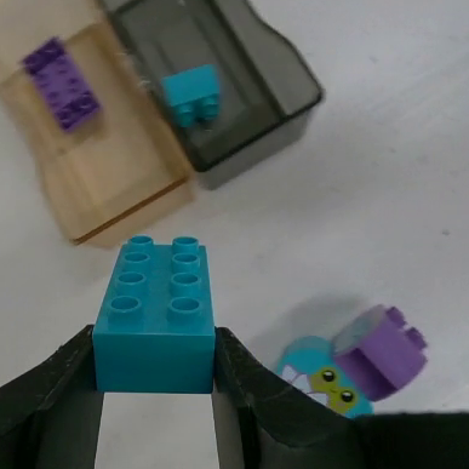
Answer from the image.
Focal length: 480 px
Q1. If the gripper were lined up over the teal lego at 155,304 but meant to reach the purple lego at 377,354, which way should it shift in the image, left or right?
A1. right

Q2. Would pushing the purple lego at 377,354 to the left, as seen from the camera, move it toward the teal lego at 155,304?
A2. yes

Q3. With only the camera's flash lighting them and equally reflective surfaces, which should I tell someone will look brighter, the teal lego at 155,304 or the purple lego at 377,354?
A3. the teal lego

